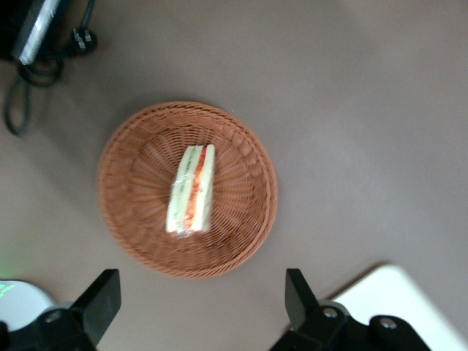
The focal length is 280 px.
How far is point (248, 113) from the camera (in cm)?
47.3
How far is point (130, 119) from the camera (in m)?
0.428
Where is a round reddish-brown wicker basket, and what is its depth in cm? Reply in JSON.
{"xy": [242, 242], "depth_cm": 48.0}
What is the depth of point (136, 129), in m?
0.447
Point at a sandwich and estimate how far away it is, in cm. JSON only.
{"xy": [192, 189], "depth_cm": 41.2}
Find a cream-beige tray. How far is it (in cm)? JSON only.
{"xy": [395, 293], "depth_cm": 52.3}
